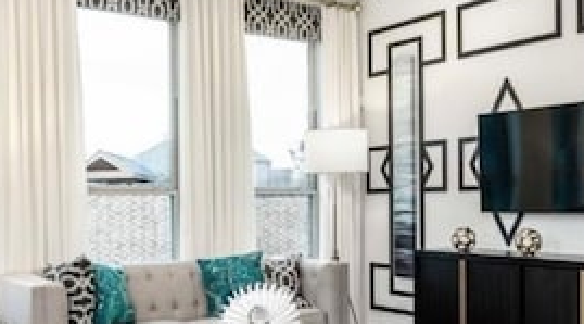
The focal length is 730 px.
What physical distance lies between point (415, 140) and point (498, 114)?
1.04 meters

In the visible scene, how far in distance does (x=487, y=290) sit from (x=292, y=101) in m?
2.63

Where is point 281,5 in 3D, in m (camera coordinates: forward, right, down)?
(6.46, -0.08, -1.34)

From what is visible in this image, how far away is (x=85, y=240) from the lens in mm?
5267

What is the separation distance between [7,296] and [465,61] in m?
3.72

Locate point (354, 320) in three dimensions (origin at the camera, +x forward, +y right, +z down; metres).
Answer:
(6.40, 0.57, 1.43)

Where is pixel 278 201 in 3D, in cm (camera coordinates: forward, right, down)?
(644, -10, 35)

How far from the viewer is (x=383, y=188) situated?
21.2 ft

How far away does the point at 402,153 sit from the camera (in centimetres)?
630

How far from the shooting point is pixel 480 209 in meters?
5.51

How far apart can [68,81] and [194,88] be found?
0.99 metres

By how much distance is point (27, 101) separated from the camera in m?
5.07

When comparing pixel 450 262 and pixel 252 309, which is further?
pixel 450 262

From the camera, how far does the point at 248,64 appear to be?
6.26m

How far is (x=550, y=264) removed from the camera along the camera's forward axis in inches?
172

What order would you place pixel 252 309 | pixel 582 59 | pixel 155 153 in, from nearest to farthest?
pixel 252 309 < pixel 582 59 < pixel 155 153

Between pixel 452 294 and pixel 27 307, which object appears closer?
pixel 27 307

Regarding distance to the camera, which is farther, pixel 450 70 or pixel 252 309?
pixel 450 70

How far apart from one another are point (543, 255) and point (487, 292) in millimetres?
454

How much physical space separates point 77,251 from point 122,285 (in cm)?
53

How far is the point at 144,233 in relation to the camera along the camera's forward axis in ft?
18.5

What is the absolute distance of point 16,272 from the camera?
4.86 metres

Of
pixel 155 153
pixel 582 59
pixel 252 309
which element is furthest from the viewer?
pixel 155 153
